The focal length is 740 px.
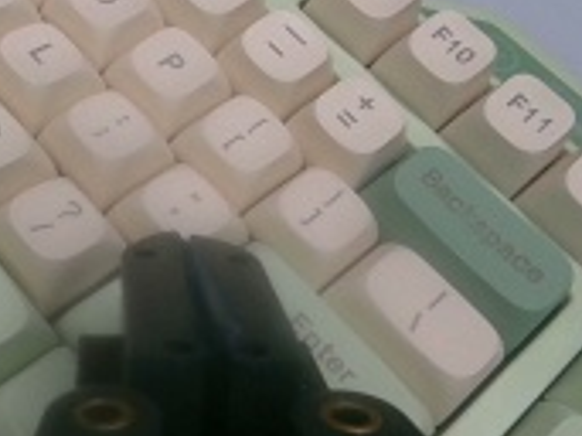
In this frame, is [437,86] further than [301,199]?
Yes

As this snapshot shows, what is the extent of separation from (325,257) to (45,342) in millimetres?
47

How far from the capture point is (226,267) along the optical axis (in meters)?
0.093

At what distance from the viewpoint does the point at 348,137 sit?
0.445 ft

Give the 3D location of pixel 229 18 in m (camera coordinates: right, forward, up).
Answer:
(-0.012, 0.142, 0.037)

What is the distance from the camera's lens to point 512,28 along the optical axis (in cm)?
17.7

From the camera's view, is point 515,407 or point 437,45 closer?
point 515,407

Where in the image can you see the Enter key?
(321,328)

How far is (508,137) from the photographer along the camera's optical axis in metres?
0.147

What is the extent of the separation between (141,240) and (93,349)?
0.095ft

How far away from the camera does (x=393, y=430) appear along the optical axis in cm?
7.3

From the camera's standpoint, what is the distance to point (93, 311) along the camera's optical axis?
10.5 centimetres

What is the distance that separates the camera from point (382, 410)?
0.248 ft

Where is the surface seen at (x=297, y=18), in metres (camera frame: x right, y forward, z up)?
(0.000, 0.146, 0.037)

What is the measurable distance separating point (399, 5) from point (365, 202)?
0.043 meters

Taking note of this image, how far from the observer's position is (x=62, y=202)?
111 mm

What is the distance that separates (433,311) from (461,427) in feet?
0.061

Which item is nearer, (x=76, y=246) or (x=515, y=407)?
(x=76, y=246)
